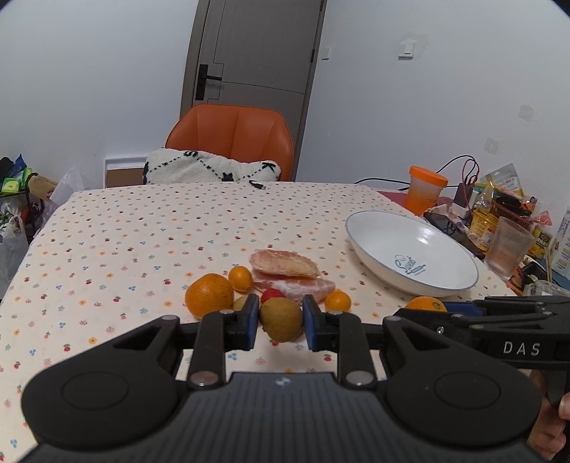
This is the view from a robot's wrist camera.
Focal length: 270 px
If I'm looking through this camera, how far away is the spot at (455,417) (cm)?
I'd say 3.7 cm.

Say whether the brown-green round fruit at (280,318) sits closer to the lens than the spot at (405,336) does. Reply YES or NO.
NO

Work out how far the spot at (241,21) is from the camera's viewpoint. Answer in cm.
Somewhere near 126.8 cm.

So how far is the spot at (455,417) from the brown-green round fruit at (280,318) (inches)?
4.3 in or so.

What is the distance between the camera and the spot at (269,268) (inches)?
Around 9.9 in.

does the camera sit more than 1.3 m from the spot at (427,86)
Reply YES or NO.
NO

